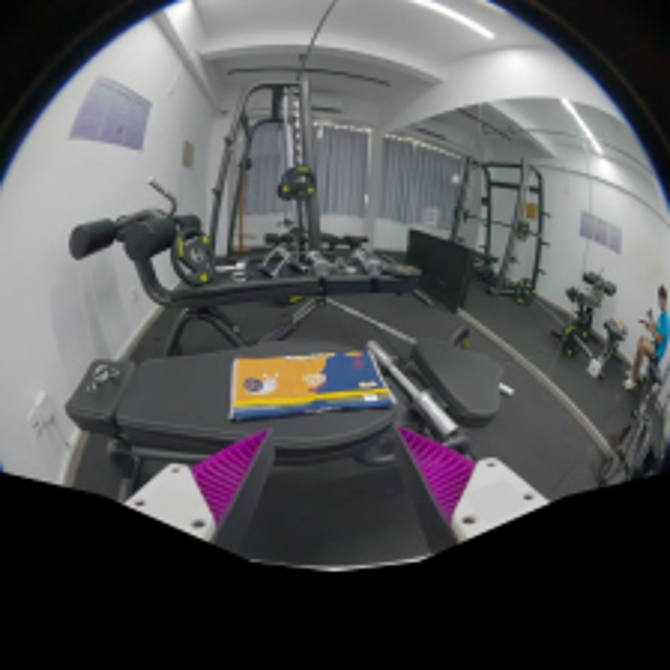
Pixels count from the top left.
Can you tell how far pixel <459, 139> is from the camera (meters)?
Pixel <459, 139> sits about 3.929 m away.
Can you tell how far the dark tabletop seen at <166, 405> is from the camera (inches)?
19.0 in.
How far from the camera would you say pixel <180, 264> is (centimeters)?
About 89.4 cm.
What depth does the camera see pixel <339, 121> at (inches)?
It's roughly 140.0 in from the lens.
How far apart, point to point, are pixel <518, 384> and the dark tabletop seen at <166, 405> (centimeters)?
About 207.0 cm, straight-line.
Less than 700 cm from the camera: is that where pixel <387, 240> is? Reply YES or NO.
YES
